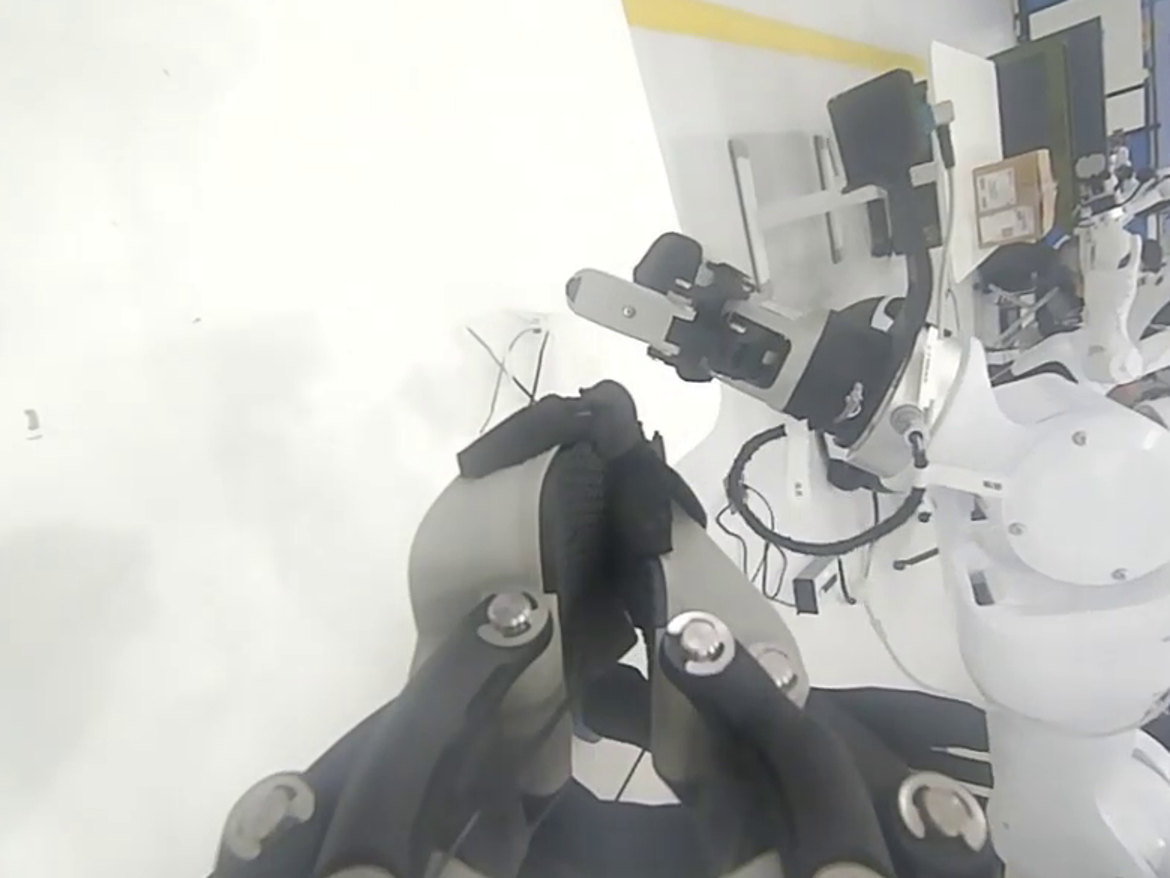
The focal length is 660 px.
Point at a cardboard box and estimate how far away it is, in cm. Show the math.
Location: (1014, 195)
Opposite edges: (1003, 162), (1025, 240)
Apparent size = sqrt((1025 - 1003)^2 + (240 - 162)^2) = 81 px
Real size ≈ 23.5 cm
Depth = focal length * real size / apparent size = 660 * 23.5 / 81 = 191.5 cm
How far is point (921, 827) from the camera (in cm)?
7.3
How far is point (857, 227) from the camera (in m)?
2.858
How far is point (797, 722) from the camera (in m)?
0.082
